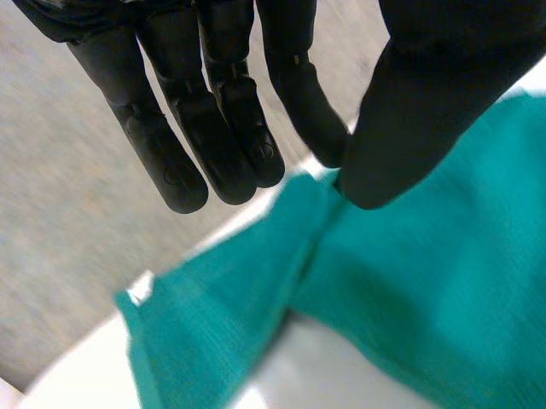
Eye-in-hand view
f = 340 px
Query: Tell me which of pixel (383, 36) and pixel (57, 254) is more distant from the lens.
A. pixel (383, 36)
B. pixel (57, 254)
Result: A. pixel (383, 36)
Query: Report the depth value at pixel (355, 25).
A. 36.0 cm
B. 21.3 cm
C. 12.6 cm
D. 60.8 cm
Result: D. 60.8 cm
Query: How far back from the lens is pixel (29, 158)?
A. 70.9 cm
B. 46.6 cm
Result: B. 46.6 cm
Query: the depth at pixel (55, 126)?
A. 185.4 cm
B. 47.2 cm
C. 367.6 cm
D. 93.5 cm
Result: B. 47.2 cm
